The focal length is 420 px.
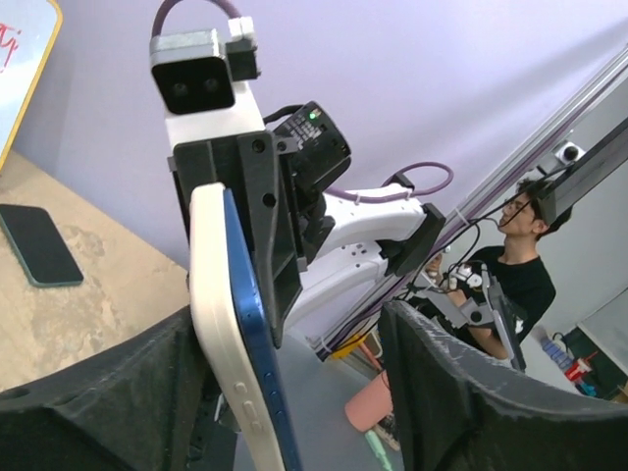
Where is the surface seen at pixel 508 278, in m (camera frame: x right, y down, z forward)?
(0.769, 0.168, 1.648)

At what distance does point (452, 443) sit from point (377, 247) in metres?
0.51

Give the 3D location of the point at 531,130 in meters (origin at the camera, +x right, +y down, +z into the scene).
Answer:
(0.399, -0.192, 0.766)

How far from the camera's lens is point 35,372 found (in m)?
0.45

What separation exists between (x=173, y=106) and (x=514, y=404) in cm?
24.6

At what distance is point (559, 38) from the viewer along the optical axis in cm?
70.1

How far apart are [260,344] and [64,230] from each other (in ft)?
2.12

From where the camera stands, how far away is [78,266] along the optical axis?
615mm

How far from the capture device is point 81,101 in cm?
71.1

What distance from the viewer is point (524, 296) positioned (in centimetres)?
158.0

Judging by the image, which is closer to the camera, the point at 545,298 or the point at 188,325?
the point at 188,325

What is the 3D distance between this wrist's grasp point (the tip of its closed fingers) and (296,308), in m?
0.41

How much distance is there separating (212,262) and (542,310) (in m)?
1.71

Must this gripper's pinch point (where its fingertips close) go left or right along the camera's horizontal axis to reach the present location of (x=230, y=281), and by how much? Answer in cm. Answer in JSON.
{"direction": "left", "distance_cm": 1.9}

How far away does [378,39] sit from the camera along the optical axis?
687 millimetres

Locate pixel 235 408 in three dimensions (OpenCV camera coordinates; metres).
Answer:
(-0.027, 0.059, 0.142)

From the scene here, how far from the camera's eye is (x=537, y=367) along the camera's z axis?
9.250ft

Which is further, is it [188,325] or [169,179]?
[169,179]

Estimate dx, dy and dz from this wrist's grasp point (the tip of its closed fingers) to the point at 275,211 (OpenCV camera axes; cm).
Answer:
(-1.6, -4.0, 8.7)

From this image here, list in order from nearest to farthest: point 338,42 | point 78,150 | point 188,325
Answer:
point 188,325 → point 338,42 → point 78,150

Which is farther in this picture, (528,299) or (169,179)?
(528,299)

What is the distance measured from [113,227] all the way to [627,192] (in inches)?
121.72

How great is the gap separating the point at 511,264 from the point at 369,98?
1.21 meters

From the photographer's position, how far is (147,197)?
0.79m

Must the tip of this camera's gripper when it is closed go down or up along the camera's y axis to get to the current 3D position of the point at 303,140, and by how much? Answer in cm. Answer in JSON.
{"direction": "up", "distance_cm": 10.1}

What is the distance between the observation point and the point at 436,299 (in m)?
0.89

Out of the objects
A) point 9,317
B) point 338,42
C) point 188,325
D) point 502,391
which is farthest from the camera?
point 338,42
